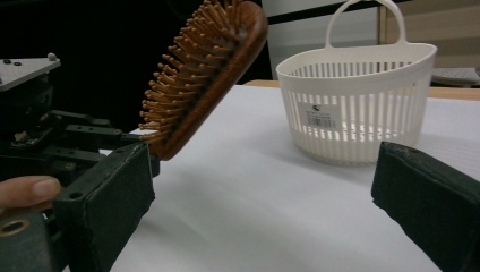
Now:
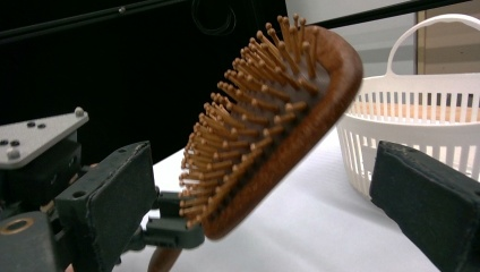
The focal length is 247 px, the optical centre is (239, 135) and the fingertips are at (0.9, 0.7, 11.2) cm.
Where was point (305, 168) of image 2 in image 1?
[256, 132]
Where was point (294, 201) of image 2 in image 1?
[244, 156]
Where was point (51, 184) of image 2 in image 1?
[26, 113]
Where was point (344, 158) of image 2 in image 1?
[288, 117]
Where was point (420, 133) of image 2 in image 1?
[343, 85]
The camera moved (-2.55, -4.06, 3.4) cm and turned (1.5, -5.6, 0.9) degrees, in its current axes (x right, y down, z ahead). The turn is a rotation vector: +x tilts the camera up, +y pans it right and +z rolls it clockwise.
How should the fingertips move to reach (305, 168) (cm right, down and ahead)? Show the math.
Match in image 1: (256, 132)
Lens distortion: small
Without the rotation = (256, 132) rotated by (-1.5, 5.6, -0.9) degrees = (281, 138)
Shift in y = 138 - 168 = -30 px
Pixels from centre = 138 - 135 = 3 px
Depth = (focal length · move down - pixels from centre · move ahead) / shift = (247 · (-4.06) - 3 · 3.4) / (-30) = (-1002.82 - 10.2) / (-30) = -1013.02 / (-30) = 33.8 cm
Right of the camera = (x - centre x) · depth / focal length = (305 - 239) · 33.8 / 247 = 9.0 cm
Down from the camera = (y - centre y) · depth / focal length = (168 - 135) · 33.8 / 247 = 4.5 cm
Offset = (right, down, depth) - fingertips = (9.0, 4.5, 33.8) - (0.9, 0.7, 11.2) = (8.1, 3.8, 22.6) cm
Would the fingertips close on that exact spot? no
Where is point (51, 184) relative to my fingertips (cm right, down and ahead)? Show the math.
Match in image 1: (26, 113)
Lens distortion: small
Without the rotation = (26, 113) rotated by (-1.5, 5.6, -0.9) degrees = (65, 124)
Shift in y = 124 - 184 = -60 px
Pixels from centre = 124 - 135 = -11 px
Depth = (focal length · move down - pixels from centre · move ahead) / shift = (247 · (-4.06) - (-11) · 3.4) / (-60) = (-1002.82 - (-37.4)) / (-60) = -965.42 / (-60) = 16.1 cm
Right of the camera = (x - centre x) · depth / focal length = (51 - 239) · 16.1 / 247 = -12.3 cm
Down from the camera = (y - centre y) · depth / focal length = (184 - 135) · 16.1 / 247 = 3.2 cm
Offset = (right, down, depth) - fingertips = (-12.3, 3.2, 16.1) - (0.9, 0.7, 11.2) = (-13.2, 2.5, 4.9) cm
Would the fingertips close on that exact spot? no
